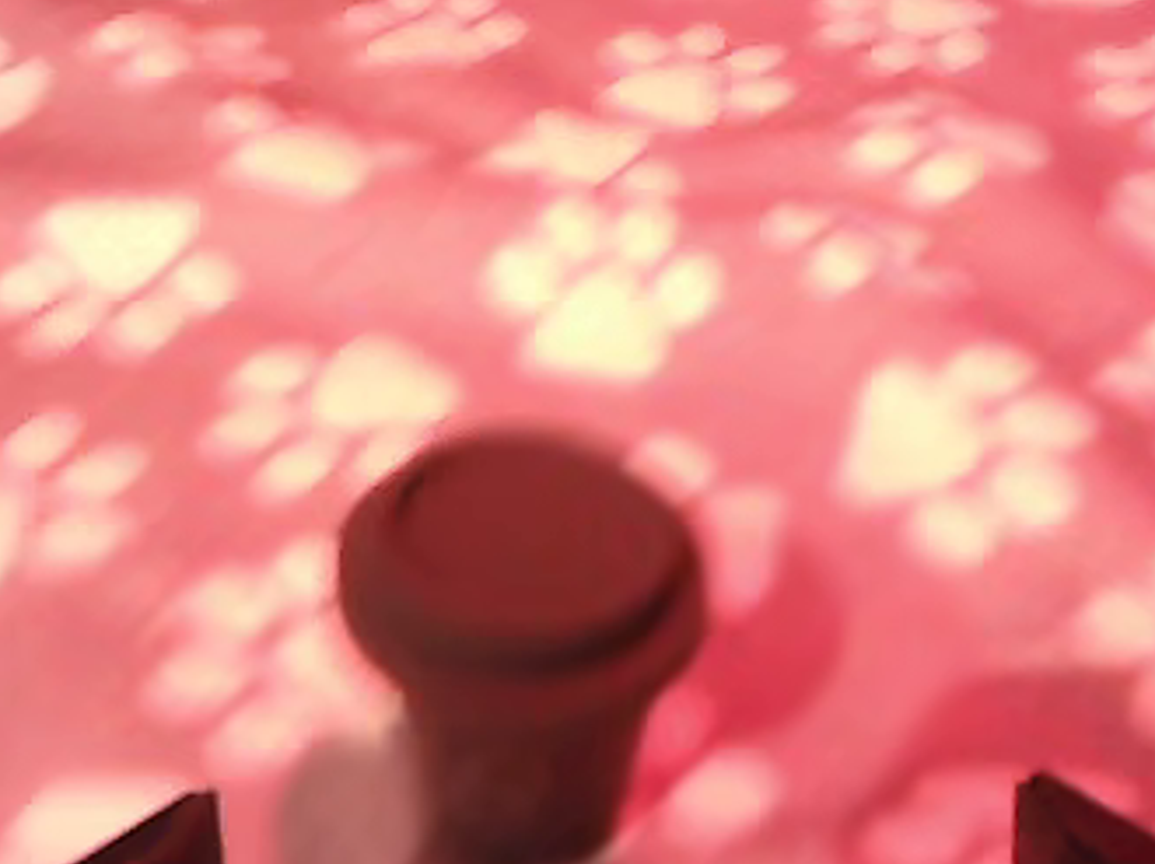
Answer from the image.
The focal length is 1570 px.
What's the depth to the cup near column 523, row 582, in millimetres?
Around 142 millimetres.
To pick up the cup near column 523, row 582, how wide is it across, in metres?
It's about 0.030 metres across.
